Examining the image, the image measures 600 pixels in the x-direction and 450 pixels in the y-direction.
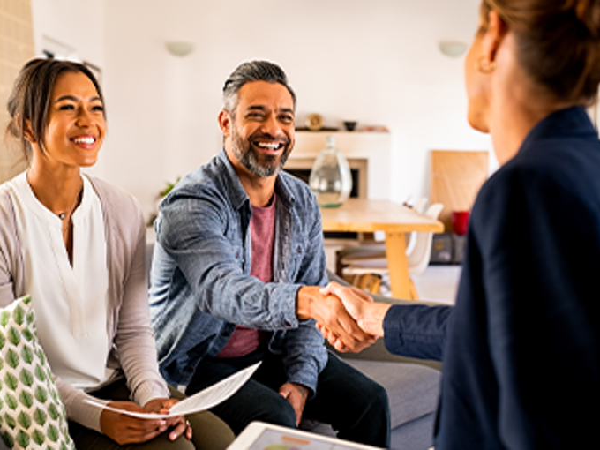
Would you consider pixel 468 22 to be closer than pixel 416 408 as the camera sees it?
No

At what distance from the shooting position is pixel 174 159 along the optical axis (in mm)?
6484

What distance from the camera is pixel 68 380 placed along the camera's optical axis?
135 centimetres

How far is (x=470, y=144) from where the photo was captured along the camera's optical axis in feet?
21.7

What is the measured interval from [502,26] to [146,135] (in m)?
6.07

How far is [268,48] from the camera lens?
21.3 feet

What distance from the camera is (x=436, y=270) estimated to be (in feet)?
20.5

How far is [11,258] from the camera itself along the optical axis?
50.6 inches

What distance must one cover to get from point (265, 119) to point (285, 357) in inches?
27.2

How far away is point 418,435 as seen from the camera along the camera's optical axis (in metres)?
1.81

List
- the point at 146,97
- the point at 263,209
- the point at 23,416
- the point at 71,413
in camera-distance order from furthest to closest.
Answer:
the point at 146,97 > the point at 263,209 > the point at 71,413 > the point at 23,416

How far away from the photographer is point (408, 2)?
21.2 feet

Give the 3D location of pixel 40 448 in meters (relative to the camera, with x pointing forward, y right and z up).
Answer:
(1.07, -0.47, -0.40)

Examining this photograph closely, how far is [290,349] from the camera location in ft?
5.50

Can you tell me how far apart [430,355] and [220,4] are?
603 centimetres

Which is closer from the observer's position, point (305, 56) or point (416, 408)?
point (416, 408)

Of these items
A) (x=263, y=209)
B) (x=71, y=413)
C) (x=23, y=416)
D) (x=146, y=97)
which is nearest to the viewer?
(x=23, y=416)

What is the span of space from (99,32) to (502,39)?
6.27 meters

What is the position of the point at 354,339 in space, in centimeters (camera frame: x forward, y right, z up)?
(135, 12, -26)

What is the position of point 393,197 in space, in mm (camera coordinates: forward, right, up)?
(6664, 1053, 312)

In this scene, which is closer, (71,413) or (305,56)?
(71,413)

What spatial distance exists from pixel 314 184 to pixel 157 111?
124 inches

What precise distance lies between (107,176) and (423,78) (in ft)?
11.7
